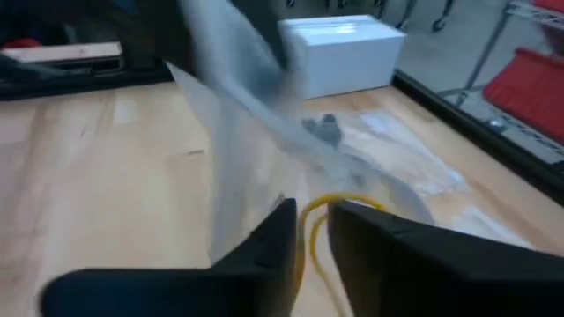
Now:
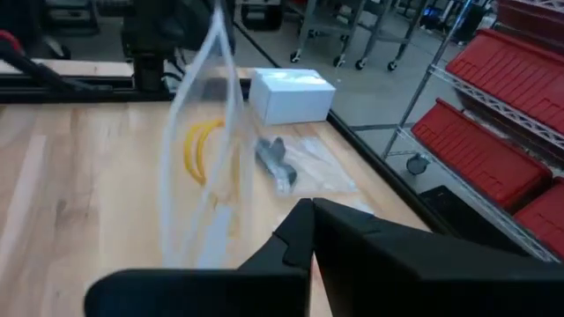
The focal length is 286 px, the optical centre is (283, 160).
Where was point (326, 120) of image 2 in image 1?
[391, 84]
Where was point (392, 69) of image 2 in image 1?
[439, 28]
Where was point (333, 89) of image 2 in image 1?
[402, 35]
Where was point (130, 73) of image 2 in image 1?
[119, 52]
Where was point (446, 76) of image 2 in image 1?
[536, 13]
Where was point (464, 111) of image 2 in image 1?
[555, 57]
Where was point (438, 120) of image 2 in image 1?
[521, 74]
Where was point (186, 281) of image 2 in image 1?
on the gripper
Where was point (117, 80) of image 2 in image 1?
[102, 61]
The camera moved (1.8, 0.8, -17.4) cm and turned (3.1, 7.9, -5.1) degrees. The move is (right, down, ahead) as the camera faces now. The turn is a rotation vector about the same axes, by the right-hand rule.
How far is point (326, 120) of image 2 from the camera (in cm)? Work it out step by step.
Same point in image 1: (391, 84)
Lens distortion: small
Without the rotation = (391, 84) rotated by (-3.1, -7.9, 5.1) degrees = (352, 111)
Parallax in x = 352 - 326 = 26 px
Pixels from centre = 352 - 283 = 69 px
Depth = (focal length · move right - pixels from centre · move ahead) / parallax = (286 · 1.8 - 69 · (-17.4)) / 26 = (514.8 - (-1200.6)) / 26 = 1715.4 / 26 = 66.0 cm
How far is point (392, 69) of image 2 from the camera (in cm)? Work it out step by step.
Same point in image 1: (439, 28)
Lens distortion: small
Without the rotation = (439, 28) rotated by (-3.1, -7.9, 5.1) degrees = (398, 65)
Parallax in x = 398 - 392 = 6 px, too small to triangulate
Estimated depth ≈ 372.2 cm
